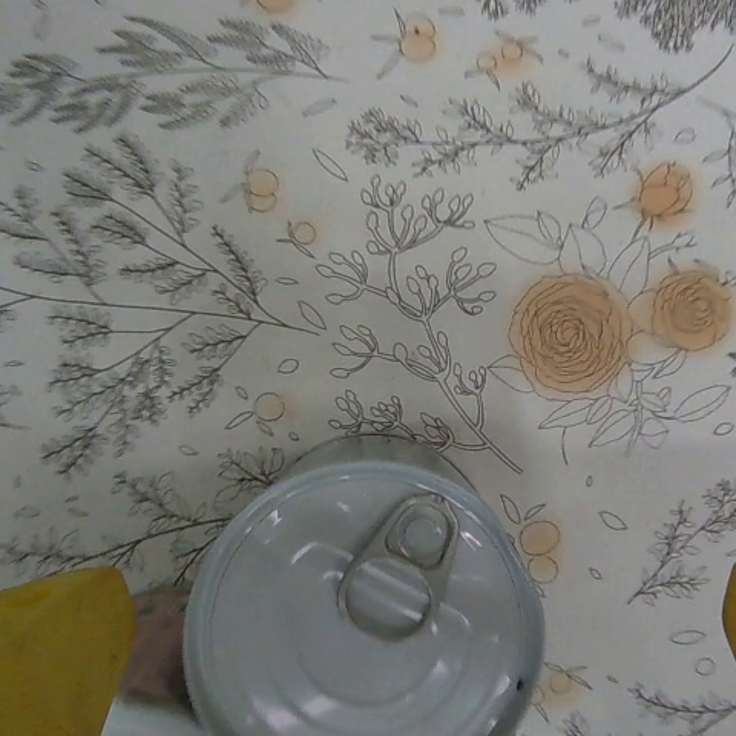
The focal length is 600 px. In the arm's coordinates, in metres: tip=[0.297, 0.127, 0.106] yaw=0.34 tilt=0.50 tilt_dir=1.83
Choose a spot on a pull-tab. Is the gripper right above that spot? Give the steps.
Pull-tab: at (393, 586)
Spot straight below the gripper: (421, 547)
Offset right in the image ≈ -0.006 m
Offset up in the image ≈ -0.008 m
Image right, in the arm's axes = (cos(yaw), sin(yaw)) = (cos(0.34), sin(0.34)) = (0.943, 0.333)
Image up, in the arm's axes = (-sin(yaw), cos(yaw)) = (-0.333, 0.943)
Move = offset right · image right + offset up · image up = -0.006 · (0.943, 0.333) + (-0.008) · (-0.333, 0.943) = (-0.003, -0.010) m
Goal = tip + move = (0.297, 0.127) + (-0.003, -0.010) = (0.294, 0.117) m
Distance to move = √((-0.003)² + (-0.010)²) = 0.010 m
Lined up (within 0.02 m)? 0.010 < 0.02, so yes
